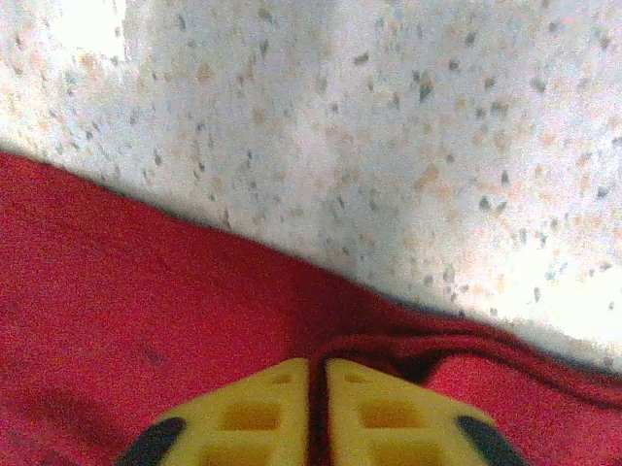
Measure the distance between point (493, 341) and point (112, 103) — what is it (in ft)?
0.396

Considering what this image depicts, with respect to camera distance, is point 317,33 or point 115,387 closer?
point 317,33

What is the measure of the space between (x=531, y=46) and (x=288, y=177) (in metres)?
0.060

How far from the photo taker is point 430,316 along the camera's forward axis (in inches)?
4.04

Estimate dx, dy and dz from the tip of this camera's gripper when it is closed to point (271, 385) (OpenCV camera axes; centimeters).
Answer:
(-0.9, -0.5, -1.8)

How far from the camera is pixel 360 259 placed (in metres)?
0.103

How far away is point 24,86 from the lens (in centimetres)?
11.2

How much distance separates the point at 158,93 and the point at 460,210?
83 millimetres

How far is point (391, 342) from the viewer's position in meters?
0.100

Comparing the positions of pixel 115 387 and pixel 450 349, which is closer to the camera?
pixel 450 349

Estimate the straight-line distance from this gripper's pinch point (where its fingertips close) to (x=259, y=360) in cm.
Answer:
3.0

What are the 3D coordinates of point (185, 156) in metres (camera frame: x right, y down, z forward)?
(-0.035, -0.022, 0.106)

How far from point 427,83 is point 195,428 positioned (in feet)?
0.263

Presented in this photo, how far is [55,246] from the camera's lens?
0.416 feet

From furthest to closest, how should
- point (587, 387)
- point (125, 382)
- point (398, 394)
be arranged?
1. point (125, 382)
2. point (587, 387)
3. point (398, 394)

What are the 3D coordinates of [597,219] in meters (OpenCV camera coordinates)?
(0.062, -0.004, 0.082)

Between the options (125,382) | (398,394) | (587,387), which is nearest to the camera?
(398,394)

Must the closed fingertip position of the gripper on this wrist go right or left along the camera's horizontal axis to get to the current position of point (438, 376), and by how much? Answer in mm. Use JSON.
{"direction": "right", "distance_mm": 31}

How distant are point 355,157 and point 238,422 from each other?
2.49 inches

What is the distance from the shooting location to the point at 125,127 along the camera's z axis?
10.8cm

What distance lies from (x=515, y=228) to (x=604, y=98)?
3.1 cm

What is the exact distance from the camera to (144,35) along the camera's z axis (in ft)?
0.313

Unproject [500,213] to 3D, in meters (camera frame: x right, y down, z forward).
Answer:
(0.043, -0.006, 0.088)

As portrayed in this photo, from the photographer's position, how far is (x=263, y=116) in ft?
0.311

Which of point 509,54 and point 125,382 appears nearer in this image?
point 509,54

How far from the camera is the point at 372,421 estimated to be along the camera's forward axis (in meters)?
0.072

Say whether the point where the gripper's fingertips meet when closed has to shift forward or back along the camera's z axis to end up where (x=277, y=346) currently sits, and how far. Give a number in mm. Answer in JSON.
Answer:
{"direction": "forward", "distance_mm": 21}
